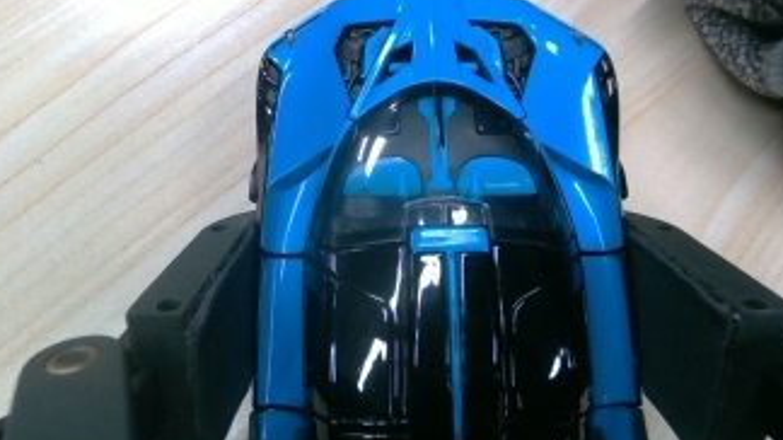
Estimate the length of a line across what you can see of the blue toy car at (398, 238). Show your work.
True size ≈ 5.6 cm
Edge pixels: (259, 238), (622, 238)
Apparent size = 622 - 259 = 363 px
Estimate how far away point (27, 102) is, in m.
0.13
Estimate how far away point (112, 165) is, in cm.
12.8
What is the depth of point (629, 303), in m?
0.08
